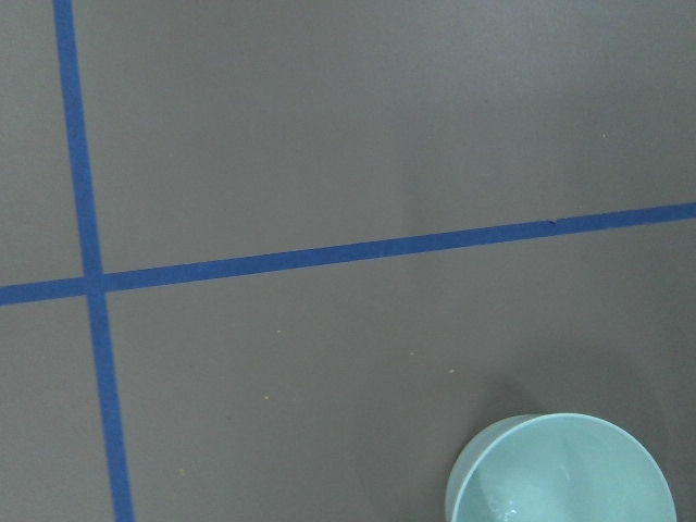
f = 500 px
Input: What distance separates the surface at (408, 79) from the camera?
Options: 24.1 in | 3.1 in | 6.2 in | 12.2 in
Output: 12.2 in
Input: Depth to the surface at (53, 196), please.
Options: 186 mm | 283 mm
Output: 283 mm
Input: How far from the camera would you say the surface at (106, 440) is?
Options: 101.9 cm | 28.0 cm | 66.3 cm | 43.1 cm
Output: 28.0 cm
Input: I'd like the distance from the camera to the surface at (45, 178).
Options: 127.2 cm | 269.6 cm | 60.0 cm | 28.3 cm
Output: 28.3 cm
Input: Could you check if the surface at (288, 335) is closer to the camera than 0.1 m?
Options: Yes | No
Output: No
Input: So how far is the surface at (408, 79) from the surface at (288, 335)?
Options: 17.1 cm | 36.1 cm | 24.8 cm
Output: 17.1 cm
